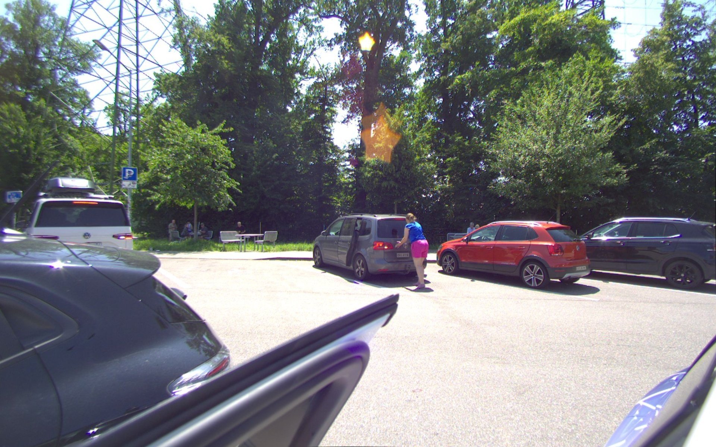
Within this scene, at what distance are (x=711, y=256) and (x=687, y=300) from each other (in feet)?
6.93

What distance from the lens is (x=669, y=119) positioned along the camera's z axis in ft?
67.6

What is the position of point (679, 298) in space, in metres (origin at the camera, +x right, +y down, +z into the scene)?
(6.26, 1.47, 7.10)

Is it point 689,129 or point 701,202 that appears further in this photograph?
point 689,129

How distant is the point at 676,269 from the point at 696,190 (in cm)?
1673

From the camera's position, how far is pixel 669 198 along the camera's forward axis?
2049cm

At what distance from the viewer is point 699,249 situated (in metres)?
8.19

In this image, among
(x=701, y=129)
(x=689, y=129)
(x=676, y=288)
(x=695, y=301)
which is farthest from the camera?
(x=689, y=129)

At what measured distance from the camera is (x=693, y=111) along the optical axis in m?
22.5

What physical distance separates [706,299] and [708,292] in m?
0.94

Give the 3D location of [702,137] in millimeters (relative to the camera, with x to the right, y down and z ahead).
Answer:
(18137, -4092, 19205)

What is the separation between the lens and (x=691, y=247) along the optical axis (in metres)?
8.30

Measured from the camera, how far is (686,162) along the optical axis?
18315 mm

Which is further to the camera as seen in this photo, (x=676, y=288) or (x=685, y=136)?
(x=685, y=136)

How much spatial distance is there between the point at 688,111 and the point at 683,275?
21262 millimetres

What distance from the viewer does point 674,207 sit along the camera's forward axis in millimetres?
18934

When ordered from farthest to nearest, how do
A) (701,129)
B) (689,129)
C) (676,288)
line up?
(689,129) → (701,129) → (676,288)

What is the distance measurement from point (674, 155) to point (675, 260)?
14401 mm

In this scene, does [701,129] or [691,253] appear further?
[701,129]

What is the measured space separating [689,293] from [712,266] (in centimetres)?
105

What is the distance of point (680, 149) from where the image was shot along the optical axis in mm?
19981

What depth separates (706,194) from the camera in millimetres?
19461

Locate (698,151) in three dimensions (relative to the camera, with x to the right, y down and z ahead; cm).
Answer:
(1816, -341, 1946)
